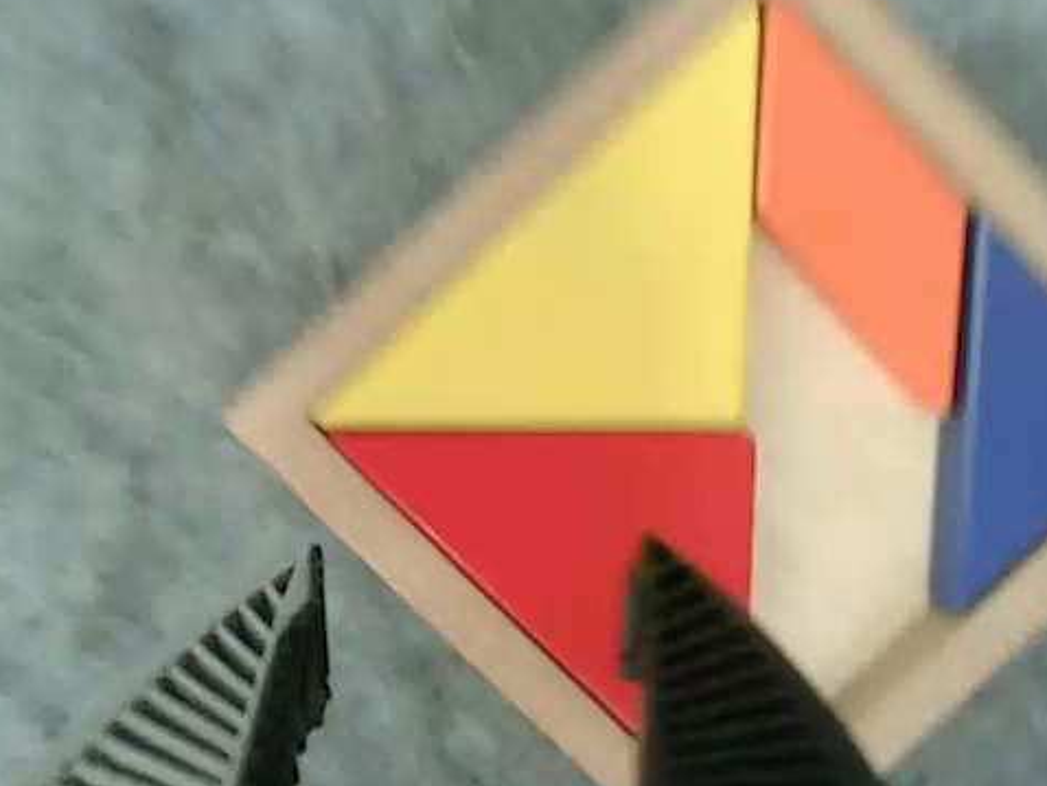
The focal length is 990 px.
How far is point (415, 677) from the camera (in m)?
0.17
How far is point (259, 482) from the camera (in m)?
0.16
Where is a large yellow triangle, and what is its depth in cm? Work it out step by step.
Pixel: (599, 314)
Endpoints: (531, 207), (734, 422)
Span in pixels = sqrt((734 - 531)**2 + (422 - 207)**2) = 296 px
Actual span ~ 4.6 cm
Depth = focal length * actual span / span in pixels = 990 * 4.6 / 296 = 15.4 cm
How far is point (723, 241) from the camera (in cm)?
15.1
